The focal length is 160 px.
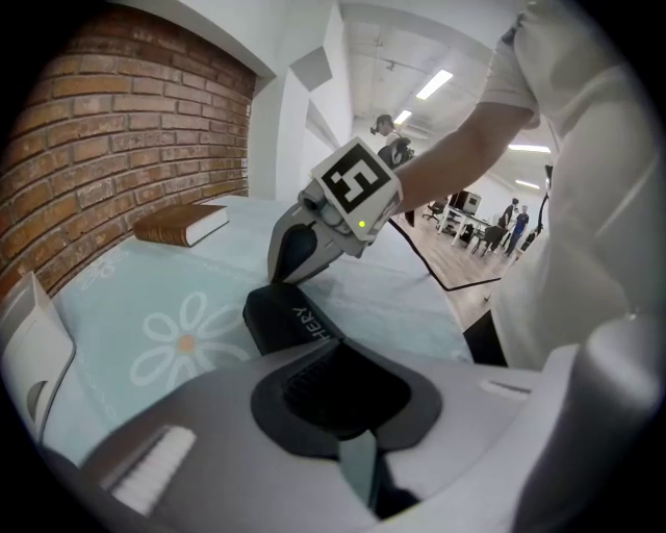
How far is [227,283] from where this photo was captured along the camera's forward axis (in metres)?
0.21

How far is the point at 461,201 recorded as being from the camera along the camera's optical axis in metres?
3.10

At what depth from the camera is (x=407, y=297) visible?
10.06 inches

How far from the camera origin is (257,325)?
13.4 cm

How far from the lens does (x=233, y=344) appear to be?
0.469ft

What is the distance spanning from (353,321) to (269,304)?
11.3 centimetres

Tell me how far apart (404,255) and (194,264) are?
1.529 ft

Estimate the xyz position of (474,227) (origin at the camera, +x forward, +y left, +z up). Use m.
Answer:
(3.502, -3.877, 1.072)

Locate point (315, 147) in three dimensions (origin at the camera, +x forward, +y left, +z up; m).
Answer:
(2.196, 0.321, 1.931)

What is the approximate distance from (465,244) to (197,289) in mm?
5122

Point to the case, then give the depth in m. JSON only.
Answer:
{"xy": [284, 318], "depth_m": 0.128}

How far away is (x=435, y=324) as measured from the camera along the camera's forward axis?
21.1 centimetres

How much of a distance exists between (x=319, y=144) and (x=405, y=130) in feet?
12.89

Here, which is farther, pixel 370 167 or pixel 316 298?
pixel 316 298

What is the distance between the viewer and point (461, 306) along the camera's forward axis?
4.728 ft

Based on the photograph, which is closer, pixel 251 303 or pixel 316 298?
pixel 251 303

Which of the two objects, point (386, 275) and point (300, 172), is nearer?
point (386, 275)

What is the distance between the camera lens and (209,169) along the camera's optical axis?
1.784 ft

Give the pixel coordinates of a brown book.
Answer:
(182, 223)
